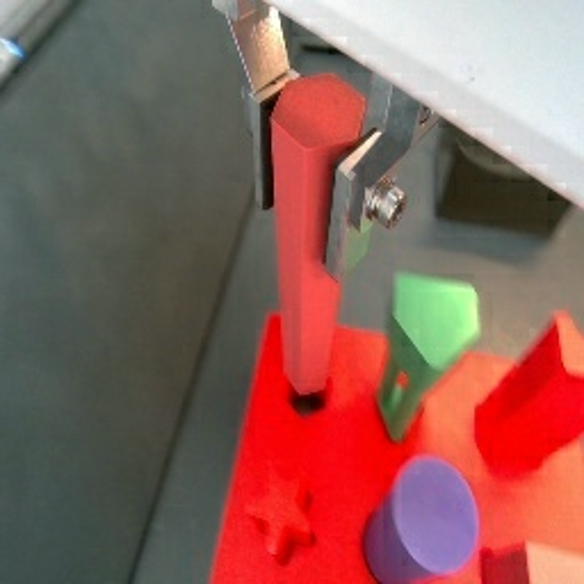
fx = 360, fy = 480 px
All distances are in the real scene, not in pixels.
The spot at (208, 334) lies at a distance from the spot at (461, 199) of about 28.1 centimeters.
Weighing the spot at (252, 103) against the spot at (204, 172) for camera distance, the nearer is the spot at (252, 103).
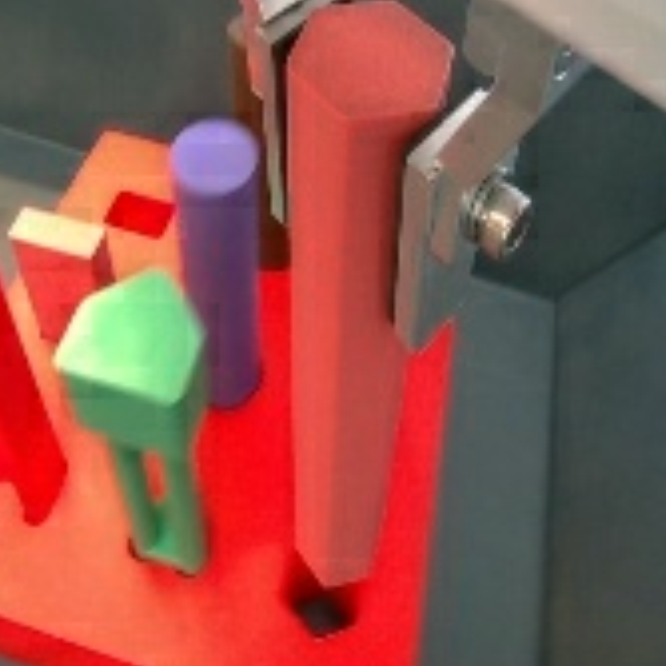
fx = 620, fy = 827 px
The spot at (157, 9) lies at a distance from the spot at (420, 169) of about 33.5 centimeters.
Weighing the spot at (273, 532) against the spot at (77, 408) for camera distance, the nearer is the spot at (77, 408).
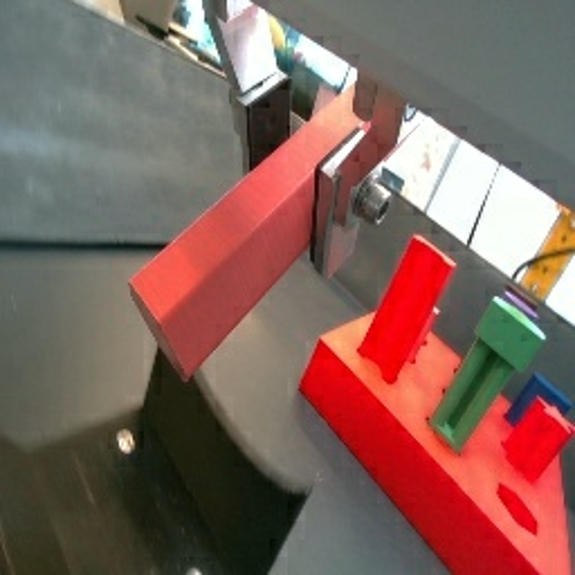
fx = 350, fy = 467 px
The spot at (259, 479) lies at a distance from the spot at (452, 441) of about 20.1 centimeters.
Weighing the spot at (367, 542) against the spot at (185, 212) for camera distance, the nearer is the spot at (367, 542).
